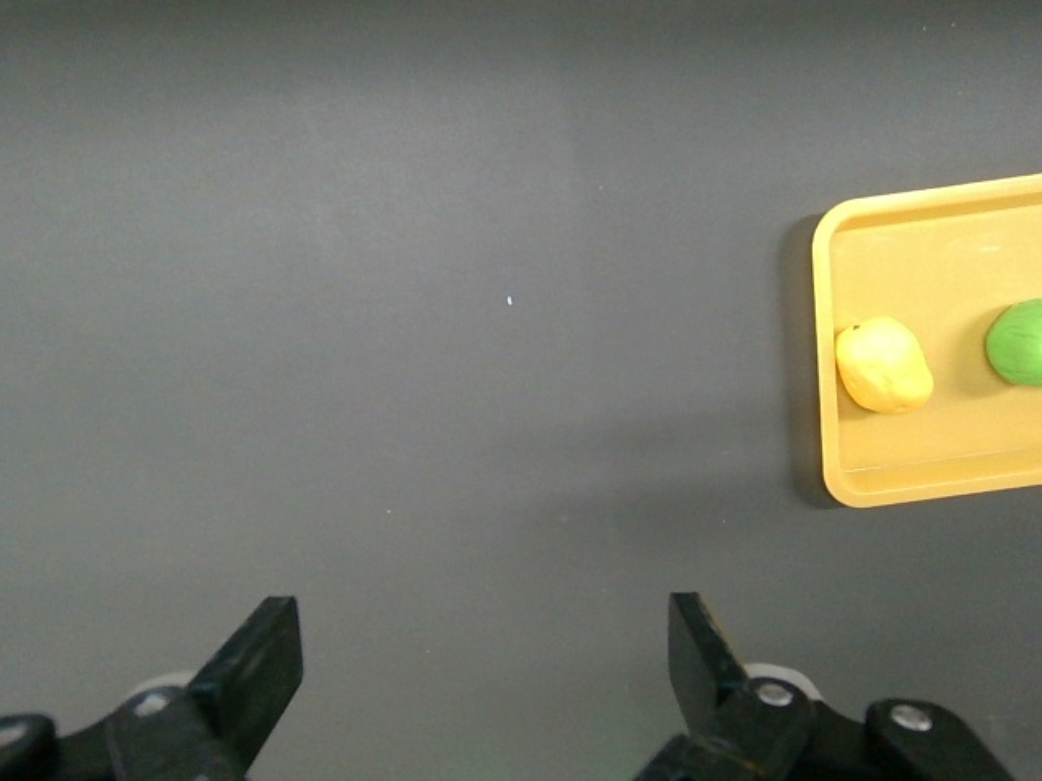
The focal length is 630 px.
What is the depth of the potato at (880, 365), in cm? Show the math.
Physical span ≈ 8.1 cm
Opposite edges: (864, 320), (898, 412)
Apparent span = √((898 − 864)² + (412 − 320)²) = 98 px
Distance = focal length × physical span ÷ apparent span = 630 × 8.1 ÷ 98 = 52.1 cm
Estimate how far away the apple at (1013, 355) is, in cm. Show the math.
Physical span ≈ 6.6 cm
Opposite edges: (1013, 305), (1013, 383)
Apparent span = 383 − 305 = 78 px
Distance = focal length × physical span ÷ apparent span = 630 × 6.6 ÷ 78 = 53.3 cm
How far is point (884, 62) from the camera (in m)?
0.51
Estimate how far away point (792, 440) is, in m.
0.57
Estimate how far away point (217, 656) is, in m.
0.12
